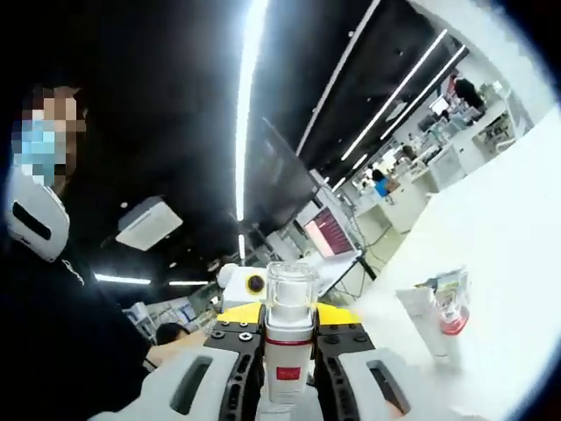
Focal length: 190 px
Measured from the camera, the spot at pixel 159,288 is 171.2 inches away.
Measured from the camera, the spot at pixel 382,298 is 20.6 inches away.
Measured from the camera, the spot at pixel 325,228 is 33.9 inches away.
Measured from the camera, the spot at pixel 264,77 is 75.0 inches away.
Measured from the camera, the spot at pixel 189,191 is 109.2 inches away.
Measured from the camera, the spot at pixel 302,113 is 119.3 inches away.
